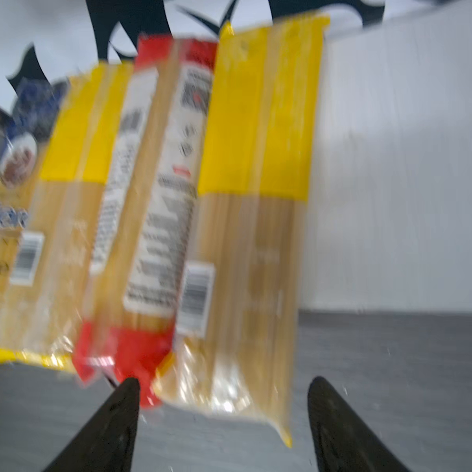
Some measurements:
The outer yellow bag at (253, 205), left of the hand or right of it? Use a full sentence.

To bring the tool in line with the outer yellow bag at (253, 205), nudge it right.

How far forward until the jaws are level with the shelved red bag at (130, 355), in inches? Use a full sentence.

The forward offset of the shelved red bag at (130, 355) from the gripper's fingertips along the tool axis is 1.9 inches.

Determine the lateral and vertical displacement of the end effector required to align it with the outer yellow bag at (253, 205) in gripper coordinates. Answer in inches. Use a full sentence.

The in-plane displacement from the gripper axis to the outer yellow bag at (253, 205) amounts to 0.7 inches to the right and 1.2 inches up.

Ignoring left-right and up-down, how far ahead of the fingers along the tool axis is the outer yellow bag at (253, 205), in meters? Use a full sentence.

Moving straight along its axis, the tool tip reaches the level of the outer yellow bag at (253, 205) after 0.091 meters.

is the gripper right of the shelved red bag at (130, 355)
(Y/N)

Y

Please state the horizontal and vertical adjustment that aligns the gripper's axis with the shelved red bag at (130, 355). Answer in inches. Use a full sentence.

The in-plane displacement from the gripper axis to the shelved red bag at (130, 355) amounts to 2.2 inches to the left and 1.6 inches down.

